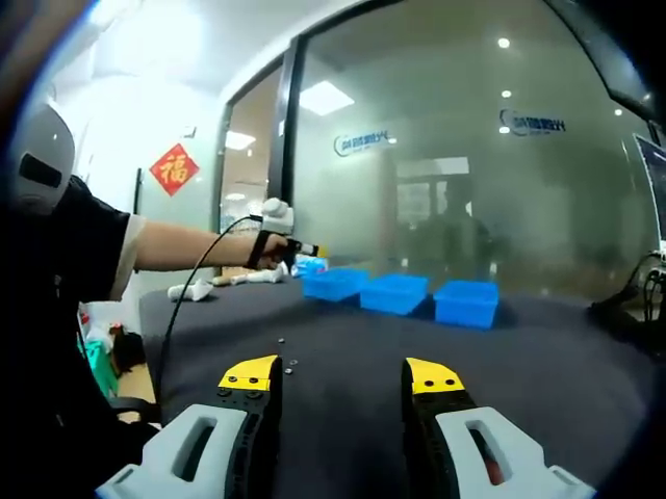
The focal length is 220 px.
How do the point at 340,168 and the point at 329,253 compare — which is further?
the point at 329,253

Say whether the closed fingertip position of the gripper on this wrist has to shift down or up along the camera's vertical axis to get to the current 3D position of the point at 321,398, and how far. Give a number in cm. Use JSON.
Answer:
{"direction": "down", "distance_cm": 8.3}

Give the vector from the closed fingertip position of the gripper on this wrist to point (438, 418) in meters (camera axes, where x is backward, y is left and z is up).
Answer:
(0.073, -0.021, 0.001)

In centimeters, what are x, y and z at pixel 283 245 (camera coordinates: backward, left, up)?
(-45.0, 12.5, 2.2)

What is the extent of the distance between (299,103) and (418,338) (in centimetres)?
119.4

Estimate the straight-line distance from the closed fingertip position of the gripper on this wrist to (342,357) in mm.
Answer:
159

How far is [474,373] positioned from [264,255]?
41.3 cm

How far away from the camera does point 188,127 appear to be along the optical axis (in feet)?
4.124

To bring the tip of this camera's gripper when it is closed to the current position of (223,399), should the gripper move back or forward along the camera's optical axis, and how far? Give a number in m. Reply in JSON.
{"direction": "back", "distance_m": 0.067}

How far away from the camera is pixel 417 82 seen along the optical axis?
23.07 inches

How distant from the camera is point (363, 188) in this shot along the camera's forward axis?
0.776m

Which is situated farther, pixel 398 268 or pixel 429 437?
pixel 398 268

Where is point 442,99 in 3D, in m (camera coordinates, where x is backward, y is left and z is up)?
(-0.550, -0.337, 0.533)

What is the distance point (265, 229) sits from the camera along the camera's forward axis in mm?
434

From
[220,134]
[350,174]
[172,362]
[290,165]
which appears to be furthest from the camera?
[220,134]

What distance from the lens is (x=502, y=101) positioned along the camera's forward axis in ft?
1.403

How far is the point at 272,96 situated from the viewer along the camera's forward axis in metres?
1.171

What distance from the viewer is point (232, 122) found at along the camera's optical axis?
151.4cm

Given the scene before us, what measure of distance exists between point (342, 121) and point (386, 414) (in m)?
0.958

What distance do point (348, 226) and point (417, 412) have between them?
789 mm

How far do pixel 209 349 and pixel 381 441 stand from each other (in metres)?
0.255

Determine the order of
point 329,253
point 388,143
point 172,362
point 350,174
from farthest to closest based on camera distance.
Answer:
point 329,253
point 350,174
point 388,143
point 172,362

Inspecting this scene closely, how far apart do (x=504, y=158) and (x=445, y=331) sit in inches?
20.97

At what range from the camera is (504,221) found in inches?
19.79

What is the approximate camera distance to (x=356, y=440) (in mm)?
126

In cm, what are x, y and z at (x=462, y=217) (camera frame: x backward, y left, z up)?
(-58.0, -35.3, 11.5)

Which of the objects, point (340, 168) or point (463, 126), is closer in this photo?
point (463, 126)
